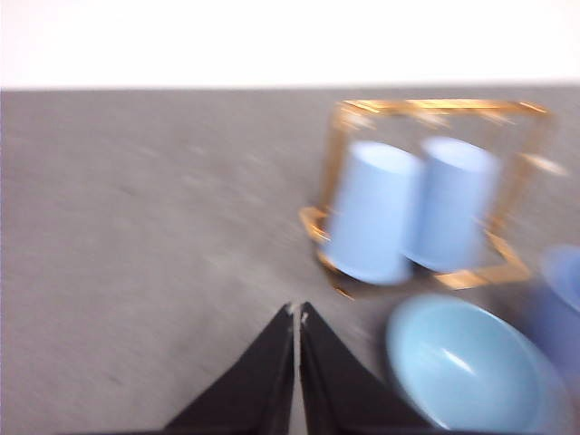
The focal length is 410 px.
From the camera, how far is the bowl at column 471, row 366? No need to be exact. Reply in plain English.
I'd estimate 36 cm.
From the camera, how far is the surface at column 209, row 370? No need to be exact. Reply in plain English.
I'd estimate 36 cm.
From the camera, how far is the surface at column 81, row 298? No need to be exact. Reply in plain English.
I'd estimate 39 cm.
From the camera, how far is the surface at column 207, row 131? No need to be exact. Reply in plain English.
I'd estimate 63 cm.
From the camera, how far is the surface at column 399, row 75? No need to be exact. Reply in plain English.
I'd estimate 85 cm.
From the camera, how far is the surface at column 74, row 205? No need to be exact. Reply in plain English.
I'd estimate 49 cm.
